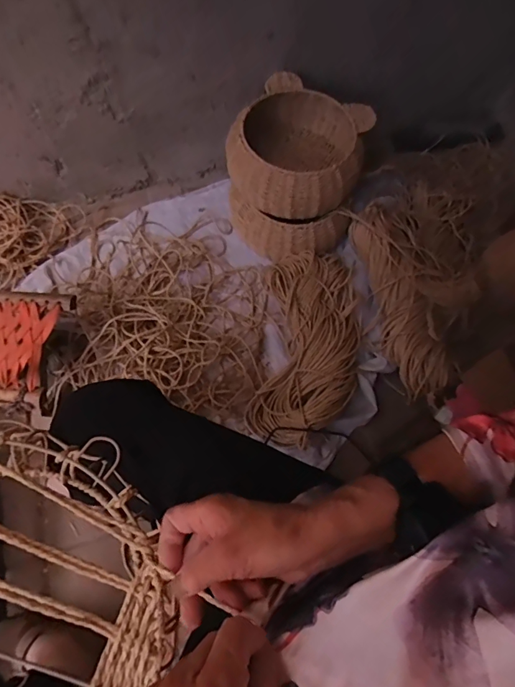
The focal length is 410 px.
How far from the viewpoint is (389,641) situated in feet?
0.805

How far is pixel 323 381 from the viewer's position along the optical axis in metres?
0.861

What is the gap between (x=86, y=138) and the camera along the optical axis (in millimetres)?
987

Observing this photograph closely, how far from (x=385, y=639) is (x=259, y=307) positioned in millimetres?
826

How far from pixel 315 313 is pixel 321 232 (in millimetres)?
221

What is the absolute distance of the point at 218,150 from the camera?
117.3 centimetres

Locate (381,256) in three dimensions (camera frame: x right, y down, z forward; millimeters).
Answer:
(296, -208, 981)

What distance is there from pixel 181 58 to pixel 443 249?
2.578ft

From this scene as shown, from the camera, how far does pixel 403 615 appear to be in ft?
0.818

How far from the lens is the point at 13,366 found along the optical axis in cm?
73.4

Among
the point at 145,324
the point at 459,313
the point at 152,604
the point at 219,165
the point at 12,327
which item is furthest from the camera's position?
the point at 219,165

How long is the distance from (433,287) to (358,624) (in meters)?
0.763

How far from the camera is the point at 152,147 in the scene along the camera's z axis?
1.096 metres

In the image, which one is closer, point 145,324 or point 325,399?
point 325,399

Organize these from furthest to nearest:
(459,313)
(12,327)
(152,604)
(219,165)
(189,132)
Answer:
(219,165) > (189,132) > (459,313) > (12,327) > (152,604)

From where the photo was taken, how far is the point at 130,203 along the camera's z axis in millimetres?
1201

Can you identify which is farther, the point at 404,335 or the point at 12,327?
the point at 404,335

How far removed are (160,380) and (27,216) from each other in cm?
63.7

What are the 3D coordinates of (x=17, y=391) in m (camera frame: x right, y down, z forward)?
(-0.413, 0.083, 0.709)

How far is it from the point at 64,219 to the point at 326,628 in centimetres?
115.7

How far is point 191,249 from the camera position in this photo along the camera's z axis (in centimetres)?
106.8

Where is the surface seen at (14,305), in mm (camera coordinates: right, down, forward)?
(-467, -74, 790)

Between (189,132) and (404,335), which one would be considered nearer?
(404,335)
